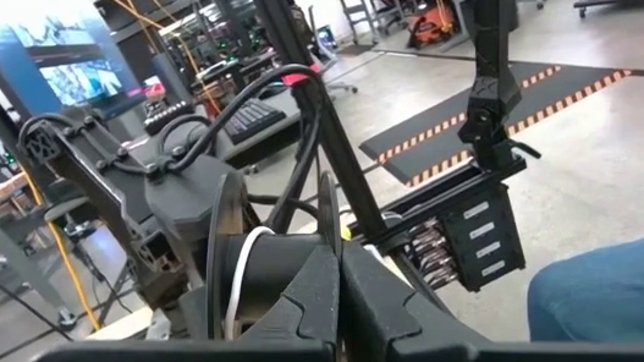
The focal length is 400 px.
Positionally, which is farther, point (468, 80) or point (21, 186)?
point (468, 80)

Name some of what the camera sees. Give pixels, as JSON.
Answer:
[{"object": "small black reel", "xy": [258, 275]}]

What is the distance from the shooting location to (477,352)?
3.6 cm

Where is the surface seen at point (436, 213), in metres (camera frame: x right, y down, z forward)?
(0.194, 0.055, 0.681)

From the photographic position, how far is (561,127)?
7.086 ft

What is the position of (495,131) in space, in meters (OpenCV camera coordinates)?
(0.282, -0.080, 0.661)

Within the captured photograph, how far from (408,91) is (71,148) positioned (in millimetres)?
3590

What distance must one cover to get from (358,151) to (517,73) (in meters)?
1.325

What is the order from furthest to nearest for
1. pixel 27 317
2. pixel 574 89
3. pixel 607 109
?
pixel 27 317 → pixel 574 89 → pixel 607 109

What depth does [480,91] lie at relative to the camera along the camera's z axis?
0.636m

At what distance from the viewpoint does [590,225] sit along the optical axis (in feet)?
4.939

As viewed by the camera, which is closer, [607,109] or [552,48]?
[607,109]

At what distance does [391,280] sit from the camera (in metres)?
0.078

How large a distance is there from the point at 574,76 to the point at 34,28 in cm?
288.0

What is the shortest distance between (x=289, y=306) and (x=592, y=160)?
2.140 metres

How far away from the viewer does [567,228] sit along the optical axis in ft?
5.045

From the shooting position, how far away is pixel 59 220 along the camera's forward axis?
37.65 inches

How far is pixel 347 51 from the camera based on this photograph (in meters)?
5.952
